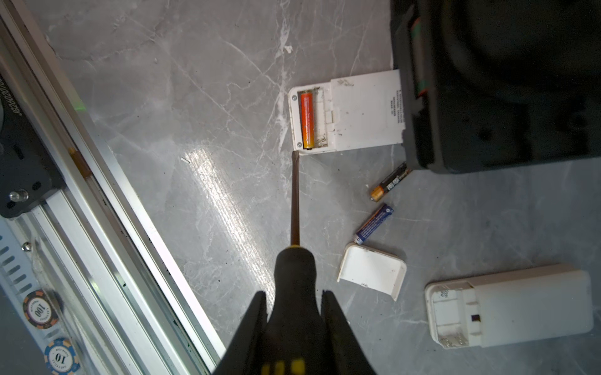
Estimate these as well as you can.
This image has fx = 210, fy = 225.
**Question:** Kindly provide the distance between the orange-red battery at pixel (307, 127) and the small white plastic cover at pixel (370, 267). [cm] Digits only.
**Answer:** 13.7

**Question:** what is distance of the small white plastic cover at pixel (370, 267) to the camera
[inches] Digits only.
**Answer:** 7.9

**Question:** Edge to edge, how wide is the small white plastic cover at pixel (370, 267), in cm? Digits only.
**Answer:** 3.6

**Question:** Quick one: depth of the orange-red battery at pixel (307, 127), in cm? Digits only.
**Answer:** 17.8

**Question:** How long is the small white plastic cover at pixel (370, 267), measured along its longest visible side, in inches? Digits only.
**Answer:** 2.3

